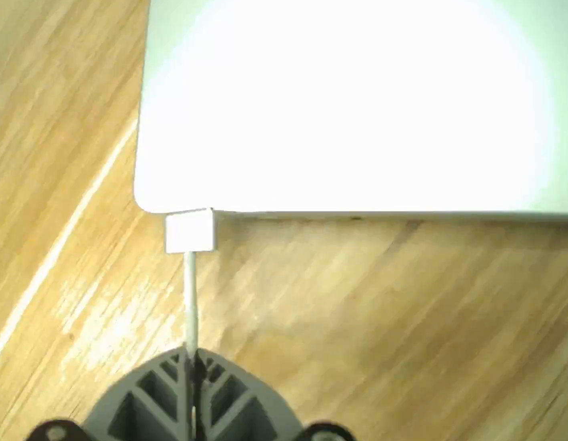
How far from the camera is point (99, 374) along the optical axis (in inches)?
5.52

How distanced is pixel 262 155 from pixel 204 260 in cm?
4.4

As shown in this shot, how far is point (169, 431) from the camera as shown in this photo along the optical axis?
73 mm

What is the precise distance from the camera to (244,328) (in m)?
0.133

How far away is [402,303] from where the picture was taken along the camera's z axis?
126 millimetres

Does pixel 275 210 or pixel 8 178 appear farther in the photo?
pixel 8 178

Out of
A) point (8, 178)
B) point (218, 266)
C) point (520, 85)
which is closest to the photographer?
point (520, 85)

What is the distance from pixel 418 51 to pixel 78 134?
13.5cm

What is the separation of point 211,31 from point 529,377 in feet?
0.492

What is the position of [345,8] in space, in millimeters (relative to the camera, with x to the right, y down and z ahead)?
(20, -67, 126)

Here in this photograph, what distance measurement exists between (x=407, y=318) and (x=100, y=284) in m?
0.114

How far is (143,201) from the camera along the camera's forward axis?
5.08 inches

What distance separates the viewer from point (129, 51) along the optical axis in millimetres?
160

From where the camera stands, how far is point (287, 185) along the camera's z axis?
0.397 feet

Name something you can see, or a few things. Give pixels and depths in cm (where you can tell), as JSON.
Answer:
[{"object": "flat connector", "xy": [191, 231], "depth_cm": 11.7}, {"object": "charging cable", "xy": [191, 300]}, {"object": "MacBook", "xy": [376, 83], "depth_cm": 12.1}]

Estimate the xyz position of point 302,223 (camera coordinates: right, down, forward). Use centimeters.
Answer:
(0.7, 0.1, 13.5)

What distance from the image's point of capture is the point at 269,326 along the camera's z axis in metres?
0.132

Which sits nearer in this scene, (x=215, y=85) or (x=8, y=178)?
(x=215, y=85)
